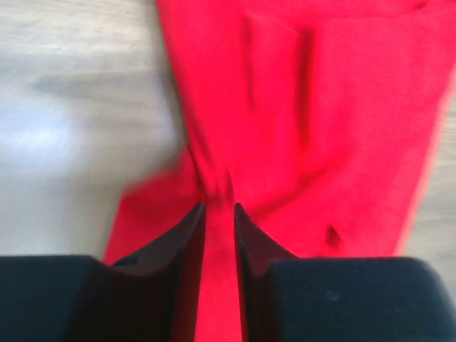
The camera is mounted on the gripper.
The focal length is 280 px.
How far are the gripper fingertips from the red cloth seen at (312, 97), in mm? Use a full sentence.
The gap between the jaw tips and the red cloth seen at (312, 97) is about 114 mm.
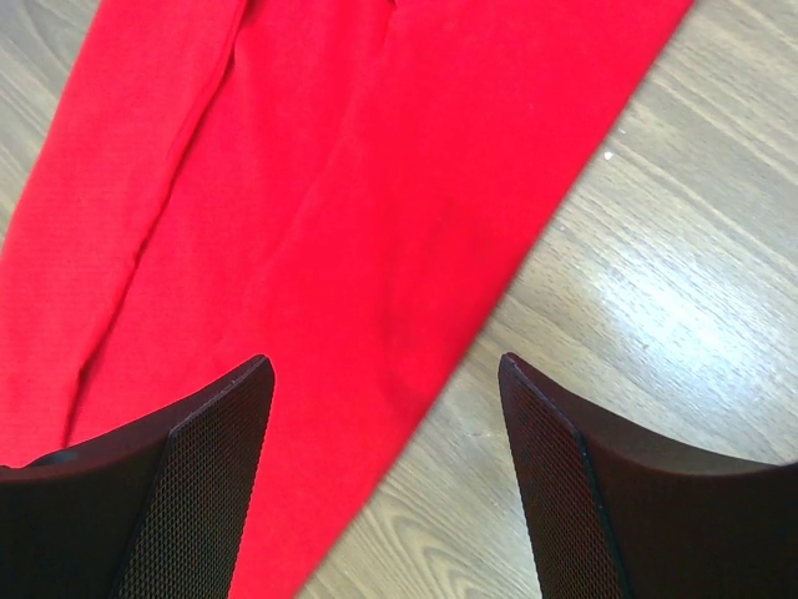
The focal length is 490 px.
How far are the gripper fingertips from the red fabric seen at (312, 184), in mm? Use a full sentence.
The gap between the jaw tips and the red fabric seen at (312, 184) is about 124 mm.
